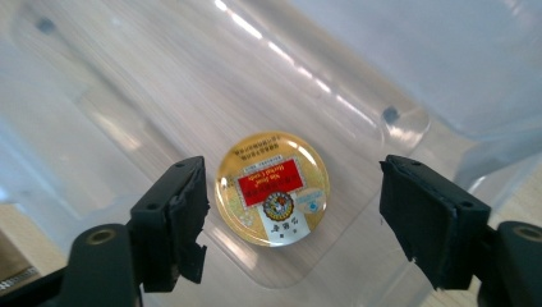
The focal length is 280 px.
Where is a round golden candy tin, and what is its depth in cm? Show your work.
Position in the image: (271, 188)
Edges: (232, 148), (312, 229)
Span in the image = √((312 − 232)² + (229 − 148)²) = 114 px
Real span ≈ 6.8 cm
Depth = focal length × real span ÷ span in the image = 280 × 6.8 ÷ 114 = 16.7 cm
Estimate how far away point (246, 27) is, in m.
0.213
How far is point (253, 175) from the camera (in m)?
0.168
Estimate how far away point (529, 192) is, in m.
0.184
